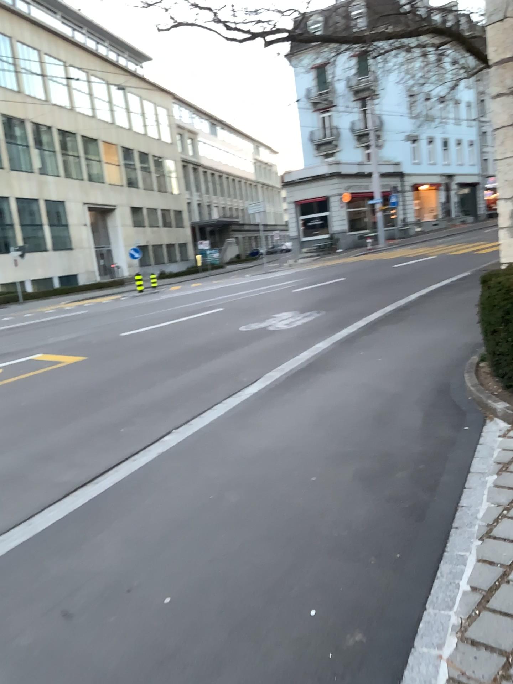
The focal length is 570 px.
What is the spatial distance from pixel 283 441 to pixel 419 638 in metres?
2.31

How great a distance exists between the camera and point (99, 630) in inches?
94.5

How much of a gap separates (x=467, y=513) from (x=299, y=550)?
2.81 feet

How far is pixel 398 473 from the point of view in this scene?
3.41m

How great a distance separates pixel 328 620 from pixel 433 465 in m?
1.48

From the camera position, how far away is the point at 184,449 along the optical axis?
4.59 metres

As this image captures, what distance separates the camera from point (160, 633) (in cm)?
232

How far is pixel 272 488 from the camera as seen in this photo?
3.50 meters

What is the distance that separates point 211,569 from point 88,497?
1568 mm

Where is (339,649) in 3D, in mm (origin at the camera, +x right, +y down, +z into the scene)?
(303, 1133, 2059)

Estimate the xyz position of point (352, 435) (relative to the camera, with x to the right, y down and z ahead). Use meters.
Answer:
(0.71, 0.74, 4.17)

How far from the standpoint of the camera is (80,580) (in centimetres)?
285

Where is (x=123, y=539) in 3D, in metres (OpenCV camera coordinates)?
(-0.74, 1.15, 3.21)

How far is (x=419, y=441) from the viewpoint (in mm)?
3846

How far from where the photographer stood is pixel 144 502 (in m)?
3.67

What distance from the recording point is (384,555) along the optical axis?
8.48 ft
